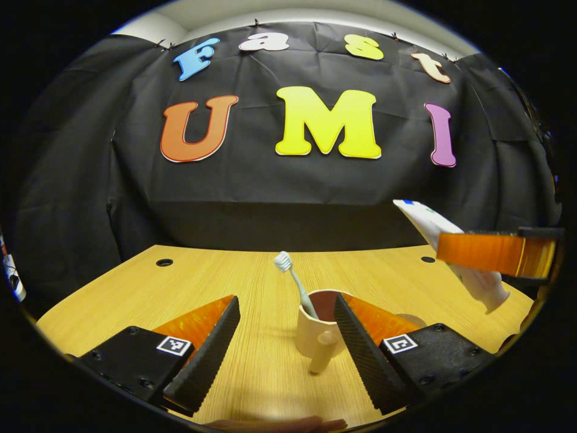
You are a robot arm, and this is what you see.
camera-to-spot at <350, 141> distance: 53.8 cm
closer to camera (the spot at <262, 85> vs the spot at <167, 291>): the spot at <167, 291>
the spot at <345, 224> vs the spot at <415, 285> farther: the spot at <345, 224>
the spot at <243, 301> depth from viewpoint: 31.9 cm
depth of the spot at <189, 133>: 52.5 cm
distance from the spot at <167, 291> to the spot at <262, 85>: 74.0 cm
